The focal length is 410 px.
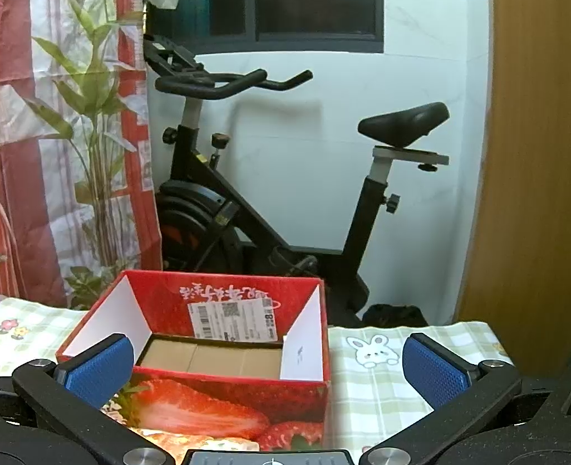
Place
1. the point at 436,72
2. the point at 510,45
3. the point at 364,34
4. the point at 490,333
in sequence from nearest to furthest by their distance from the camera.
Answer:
1. the point at 510,45
2. the point at 490,333
3. the point at 436,72
4. the point at 364,34

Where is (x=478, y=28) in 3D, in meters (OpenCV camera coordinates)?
(0.540, -0.564, 0.964)

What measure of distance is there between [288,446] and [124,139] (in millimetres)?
899

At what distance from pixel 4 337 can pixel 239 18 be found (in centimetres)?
138.4

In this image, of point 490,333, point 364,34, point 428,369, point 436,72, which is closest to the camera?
point 428,369

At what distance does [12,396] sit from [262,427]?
1.274ft

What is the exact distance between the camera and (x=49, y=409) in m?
0.063

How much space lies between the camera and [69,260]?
3.011 ft

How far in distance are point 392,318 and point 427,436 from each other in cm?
144.2

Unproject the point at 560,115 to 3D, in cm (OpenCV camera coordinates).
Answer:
(48.9, -20.8, 59.8)

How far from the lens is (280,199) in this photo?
1.497m

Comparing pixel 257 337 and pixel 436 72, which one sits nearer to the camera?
pixel 257 337

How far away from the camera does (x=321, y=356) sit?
443 mm

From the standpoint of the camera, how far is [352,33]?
136.2 cm

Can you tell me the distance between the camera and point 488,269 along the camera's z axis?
74.5 centimetres

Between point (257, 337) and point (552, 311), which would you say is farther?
point (552, 311)

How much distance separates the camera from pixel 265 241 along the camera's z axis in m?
1.266

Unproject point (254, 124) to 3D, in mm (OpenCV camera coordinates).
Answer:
(-111, -386, 1448)

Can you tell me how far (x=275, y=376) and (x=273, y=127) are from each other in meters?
1.032

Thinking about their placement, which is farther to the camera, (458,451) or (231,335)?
(231,335)

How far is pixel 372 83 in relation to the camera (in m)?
1.277

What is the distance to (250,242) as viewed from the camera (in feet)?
4.289

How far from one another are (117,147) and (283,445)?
87.5cm
